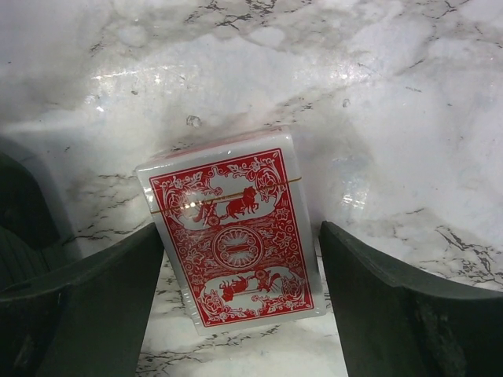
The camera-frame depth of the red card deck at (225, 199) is 124 mm.
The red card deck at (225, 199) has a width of 62 mm.
